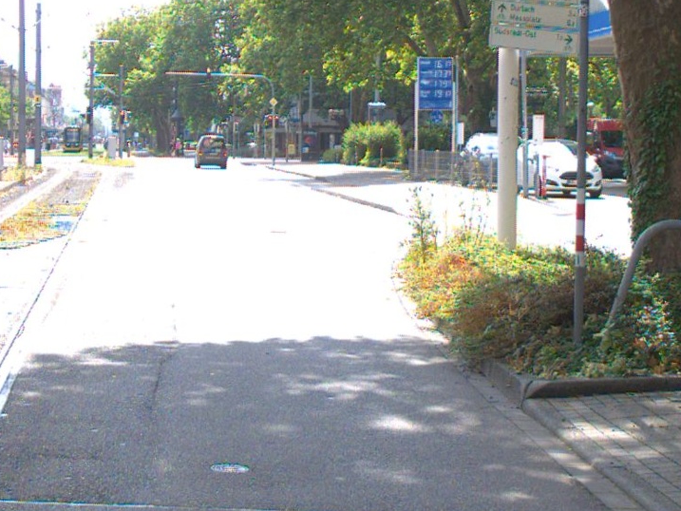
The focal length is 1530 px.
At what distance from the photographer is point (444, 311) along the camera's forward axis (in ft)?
42.9

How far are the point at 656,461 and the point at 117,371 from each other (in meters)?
3.91

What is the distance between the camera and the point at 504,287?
11.7 metres

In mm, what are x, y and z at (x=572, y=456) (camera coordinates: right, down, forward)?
(1175, 973, 8023)

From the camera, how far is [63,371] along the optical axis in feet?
33.4

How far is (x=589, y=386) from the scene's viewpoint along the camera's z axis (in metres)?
9.68

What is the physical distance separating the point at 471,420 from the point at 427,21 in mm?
61575

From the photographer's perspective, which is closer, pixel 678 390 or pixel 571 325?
pixel 678 390

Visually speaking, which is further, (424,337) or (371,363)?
(424,337)

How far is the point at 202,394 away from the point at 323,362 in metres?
1.57

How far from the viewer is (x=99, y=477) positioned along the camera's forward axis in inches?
277

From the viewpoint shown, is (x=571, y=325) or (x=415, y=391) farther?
(x=571, y=325)

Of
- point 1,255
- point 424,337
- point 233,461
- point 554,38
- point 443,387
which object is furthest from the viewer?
point 1,255

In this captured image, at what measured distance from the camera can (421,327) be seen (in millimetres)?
13285

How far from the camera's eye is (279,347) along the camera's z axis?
38.3ft

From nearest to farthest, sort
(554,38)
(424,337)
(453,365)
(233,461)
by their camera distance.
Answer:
(233,461) → (453,365) → (424,337) → (554,38)

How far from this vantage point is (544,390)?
31.5ft

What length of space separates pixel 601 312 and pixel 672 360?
769 mm

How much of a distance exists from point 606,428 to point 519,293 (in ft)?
9.12

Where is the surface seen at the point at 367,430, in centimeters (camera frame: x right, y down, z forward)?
(14, 91, 851)

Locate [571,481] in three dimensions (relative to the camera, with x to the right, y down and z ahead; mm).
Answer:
(1075, 1005, 7387)

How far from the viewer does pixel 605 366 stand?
978cm

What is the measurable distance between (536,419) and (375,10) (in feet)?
209
